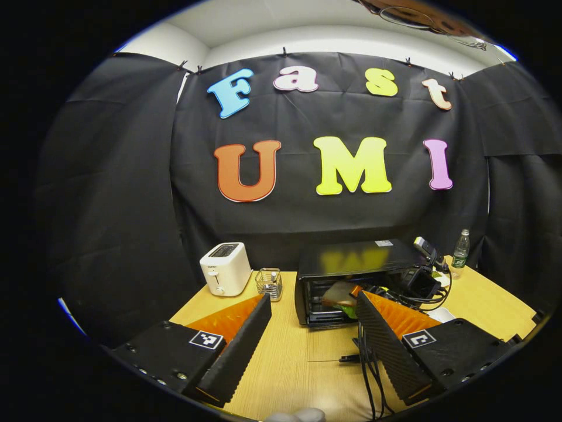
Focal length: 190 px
- Estimate depth: the electric oven at (353,275). Measure in m.
- 0.340 m.
- What's the depth of the white toaster at (225,268) in this frame? Measure in m.
- 0.534 m.
- Does the camera see point (302,297) at a greater distance than point (259,206)?
- Nope.
- Pick the nearer of point (436,136) and point (336,307).
- Point (336,307).
